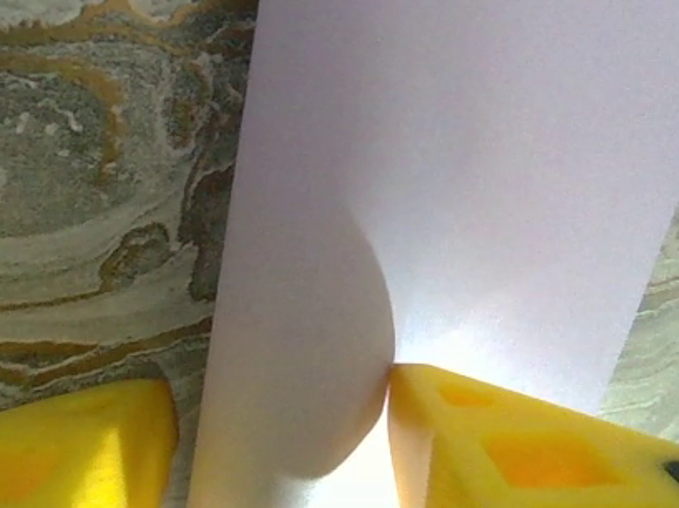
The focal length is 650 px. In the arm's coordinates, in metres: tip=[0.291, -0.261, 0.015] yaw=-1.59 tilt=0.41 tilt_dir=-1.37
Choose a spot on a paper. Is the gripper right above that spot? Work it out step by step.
Paper: at (500, 57)
Going straight down, the gripper lands at: (268, 402)
Gap right in the image ≈ 0.033 m
Gap up in the image ≈ 0.047 m
Image right, in the arm's axes = (cos(yaw), sin(yaw)) = (cos(-1.59), sin(-1.59)) = (-0.019, -1.000)
Image up, in the arm's axes = (-sin(yaw), cos(yaw)) = (1.000, -0.019)
Move = gap right × image right + gap up × image up = 0.033 × (-0.019, -1.000) + 0.047 × (1.000, -0.019) = (0.046, -0.034) m
Target = tip + move = (0.291, -0.261) + (0.046, -0.034) = (0.337, -0.295) m
Length of the move = √(0.046² + (-0.034)²) = 0.057 m
Lined up (within 0.02 m)? 0.057 ≥ 0.02, so no
